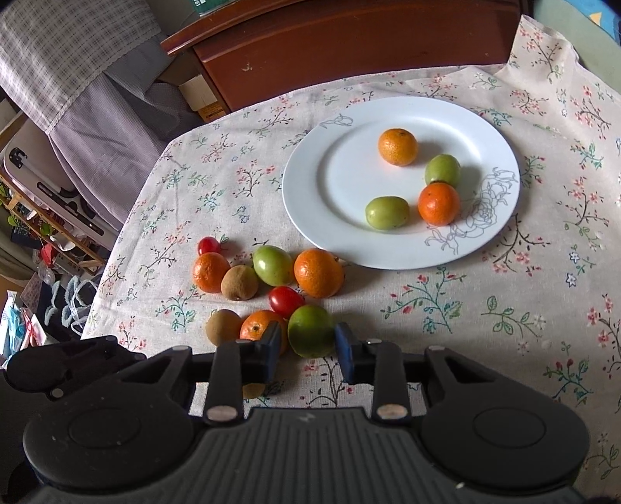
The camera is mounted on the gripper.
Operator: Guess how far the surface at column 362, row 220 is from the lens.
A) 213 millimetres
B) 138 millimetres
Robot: A) 213 millimetres
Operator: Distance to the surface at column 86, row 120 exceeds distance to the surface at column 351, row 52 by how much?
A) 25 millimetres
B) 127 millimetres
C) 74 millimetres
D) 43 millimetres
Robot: B) 127 millimetres
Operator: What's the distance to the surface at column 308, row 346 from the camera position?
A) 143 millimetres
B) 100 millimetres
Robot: A) 143 millimetres
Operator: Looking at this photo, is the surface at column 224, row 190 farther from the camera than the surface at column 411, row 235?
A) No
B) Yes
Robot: B) Yes
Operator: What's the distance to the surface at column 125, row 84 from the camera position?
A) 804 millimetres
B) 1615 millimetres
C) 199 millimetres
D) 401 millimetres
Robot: D) 401 millimetres
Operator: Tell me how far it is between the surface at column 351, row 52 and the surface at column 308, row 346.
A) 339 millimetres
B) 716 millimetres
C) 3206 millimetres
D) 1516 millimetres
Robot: A) 339 millimetres
